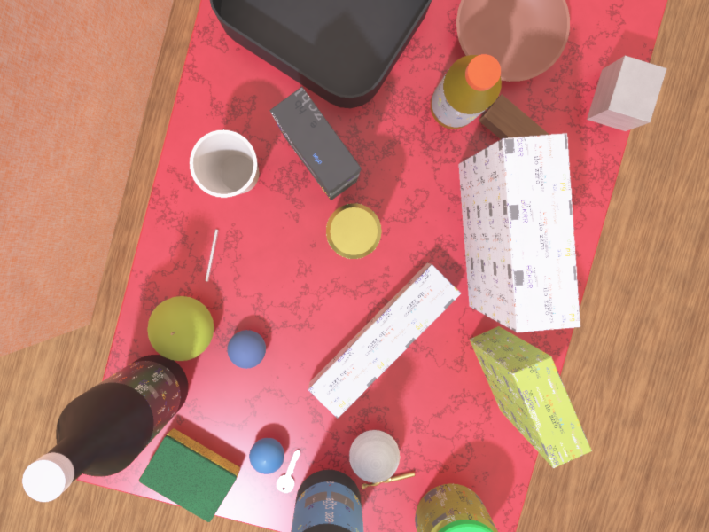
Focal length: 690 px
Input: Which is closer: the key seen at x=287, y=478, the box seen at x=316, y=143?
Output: the box
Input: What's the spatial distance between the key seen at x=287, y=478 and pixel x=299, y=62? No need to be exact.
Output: 47 centimeters
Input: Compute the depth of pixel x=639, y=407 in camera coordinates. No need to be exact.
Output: 169 centimeters
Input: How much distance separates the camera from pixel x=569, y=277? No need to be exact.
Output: 58 centimeters
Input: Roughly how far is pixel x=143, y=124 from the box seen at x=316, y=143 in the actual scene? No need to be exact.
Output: 114 centimeters
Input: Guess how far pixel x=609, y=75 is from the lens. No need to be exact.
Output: 76 centimeters
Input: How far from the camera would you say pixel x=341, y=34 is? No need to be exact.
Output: 78 centimeters
